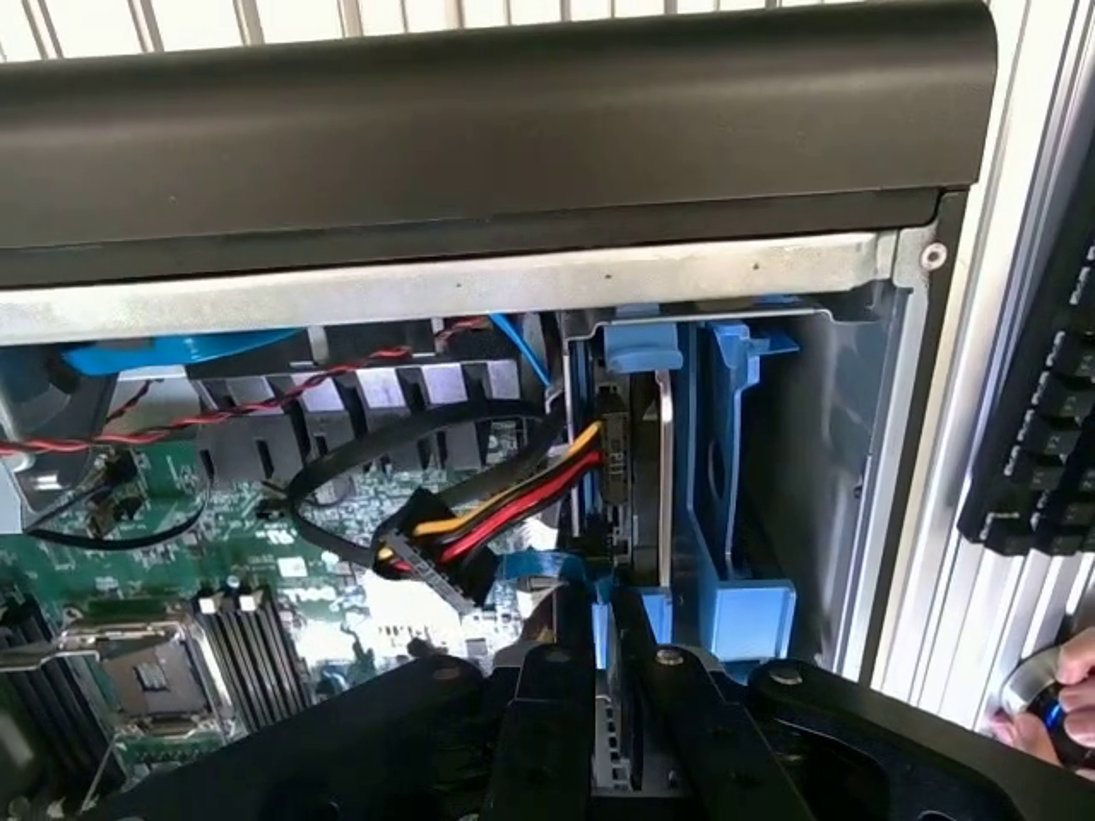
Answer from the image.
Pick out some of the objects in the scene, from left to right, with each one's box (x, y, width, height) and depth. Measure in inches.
- green motherboard: [0, 441, 522, 342], 14.4 in
- black cable: [26, 474, 186, 78], 12.2 in
- black cable: [286, 400, 256, 168], 7.3 in
- black keyboard: [958, 142, 137, 414], 12.4 in

